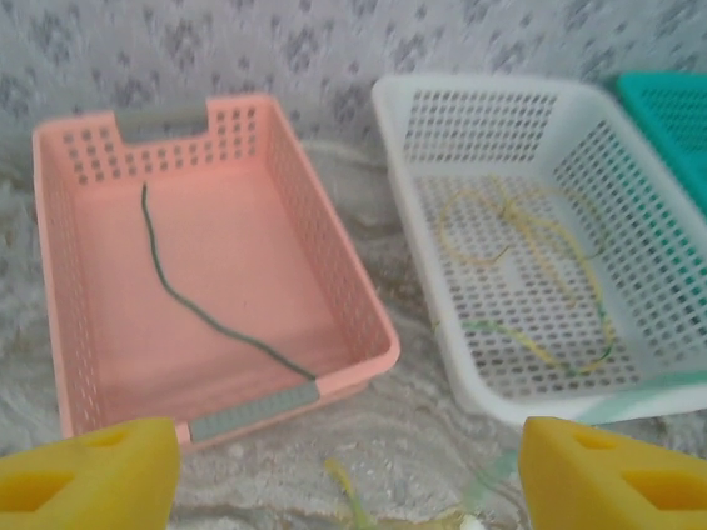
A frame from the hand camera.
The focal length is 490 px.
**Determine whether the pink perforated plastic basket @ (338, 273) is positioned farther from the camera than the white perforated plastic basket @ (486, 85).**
No

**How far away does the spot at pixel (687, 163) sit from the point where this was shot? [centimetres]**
47.5 cm

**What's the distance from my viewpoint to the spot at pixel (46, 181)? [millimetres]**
375 mm

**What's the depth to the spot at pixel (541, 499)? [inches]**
3.4 in

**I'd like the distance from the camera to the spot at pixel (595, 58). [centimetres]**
56.5 cm

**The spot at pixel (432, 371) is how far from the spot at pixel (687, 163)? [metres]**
0.322 m

